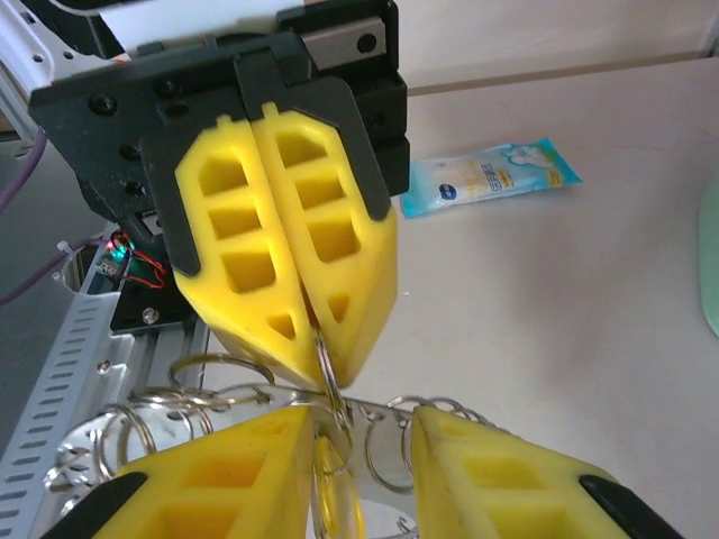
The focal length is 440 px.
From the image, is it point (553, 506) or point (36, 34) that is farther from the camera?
point (36, 34)

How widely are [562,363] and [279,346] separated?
0.277 m

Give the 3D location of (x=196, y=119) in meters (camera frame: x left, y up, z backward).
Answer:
(0.040, 0.037, -0.108)

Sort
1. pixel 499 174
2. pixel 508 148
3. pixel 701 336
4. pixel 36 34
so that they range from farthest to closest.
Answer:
pixel 508 148 → pixel 499 174 → pixel 701 336 → pixel 36 34

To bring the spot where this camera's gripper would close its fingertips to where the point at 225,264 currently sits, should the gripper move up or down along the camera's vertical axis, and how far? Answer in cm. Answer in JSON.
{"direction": "up", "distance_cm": 3.5}

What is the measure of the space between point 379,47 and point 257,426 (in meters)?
0.114

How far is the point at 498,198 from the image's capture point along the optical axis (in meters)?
0.446

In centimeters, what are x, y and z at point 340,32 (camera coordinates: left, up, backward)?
(0.5, 7.0, -12.9)

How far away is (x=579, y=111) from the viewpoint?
0.557 m

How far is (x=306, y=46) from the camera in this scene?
0.127 meters

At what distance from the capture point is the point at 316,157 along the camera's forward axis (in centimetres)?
10.8

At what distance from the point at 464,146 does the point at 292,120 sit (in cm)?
45.2

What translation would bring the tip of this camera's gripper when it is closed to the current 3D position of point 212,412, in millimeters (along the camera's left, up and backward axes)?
(37, -1, -14)

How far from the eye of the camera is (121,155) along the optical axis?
0.122 metres

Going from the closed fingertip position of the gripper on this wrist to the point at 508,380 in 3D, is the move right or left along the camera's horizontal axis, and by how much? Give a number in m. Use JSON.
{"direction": "right", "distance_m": 0.103}

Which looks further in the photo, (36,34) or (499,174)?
(499,174)

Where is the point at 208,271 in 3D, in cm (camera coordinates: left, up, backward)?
(3.1, 0.0, -9.3)

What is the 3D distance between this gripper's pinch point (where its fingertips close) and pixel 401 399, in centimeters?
21.5

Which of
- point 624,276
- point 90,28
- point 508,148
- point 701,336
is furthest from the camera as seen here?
point 508,148

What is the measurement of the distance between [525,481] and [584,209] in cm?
41.4

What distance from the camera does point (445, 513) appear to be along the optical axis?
0.062m

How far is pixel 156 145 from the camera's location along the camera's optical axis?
10.3cm

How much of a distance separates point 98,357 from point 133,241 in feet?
0.339

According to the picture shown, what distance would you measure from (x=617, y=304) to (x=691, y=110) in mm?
360

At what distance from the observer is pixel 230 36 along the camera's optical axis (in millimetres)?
132

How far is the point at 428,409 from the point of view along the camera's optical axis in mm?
88

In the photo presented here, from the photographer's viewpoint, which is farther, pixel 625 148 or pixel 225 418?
pixel 625 148
